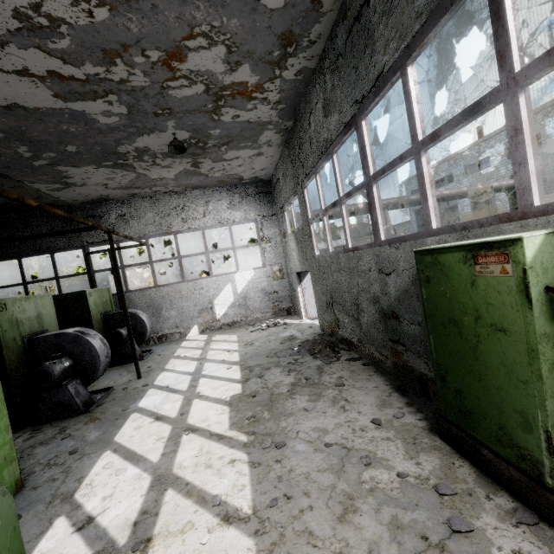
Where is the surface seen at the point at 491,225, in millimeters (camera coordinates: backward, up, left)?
(-2951, 549, -2283)

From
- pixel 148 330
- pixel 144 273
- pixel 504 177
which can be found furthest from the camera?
pixel 144 273

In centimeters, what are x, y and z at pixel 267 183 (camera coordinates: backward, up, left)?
(-1391, 472, 50)

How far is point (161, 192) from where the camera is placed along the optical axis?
1288cm

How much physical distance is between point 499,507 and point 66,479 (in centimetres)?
556

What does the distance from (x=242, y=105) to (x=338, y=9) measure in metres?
3.06

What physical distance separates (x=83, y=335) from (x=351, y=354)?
6.88 metres

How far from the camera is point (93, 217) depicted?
1264 cm

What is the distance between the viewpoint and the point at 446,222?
40469mm

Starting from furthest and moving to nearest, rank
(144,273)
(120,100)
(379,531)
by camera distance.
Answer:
(144,273) → (120,100) → (379,531)

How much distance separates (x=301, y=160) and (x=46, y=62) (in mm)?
6065

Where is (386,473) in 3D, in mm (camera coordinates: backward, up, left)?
(-3211, -2283, -1269)

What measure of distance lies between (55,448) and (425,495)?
6157 mm

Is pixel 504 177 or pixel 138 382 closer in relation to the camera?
pixel 138 382

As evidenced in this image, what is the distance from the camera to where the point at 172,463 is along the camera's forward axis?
13.5ft

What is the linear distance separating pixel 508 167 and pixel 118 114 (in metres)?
31.8

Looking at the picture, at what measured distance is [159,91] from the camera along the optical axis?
620 cm

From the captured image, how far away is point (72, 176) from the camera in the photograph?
9.55 m

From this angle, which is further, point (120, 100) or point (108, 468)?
point (120, 100)

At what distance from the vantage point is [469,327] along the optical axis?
9.32 ft

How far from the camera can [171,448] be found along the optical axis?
14.7ft

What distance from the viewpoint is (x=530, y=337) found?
2.26m

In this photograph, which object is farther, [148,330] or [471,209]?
[471,209]
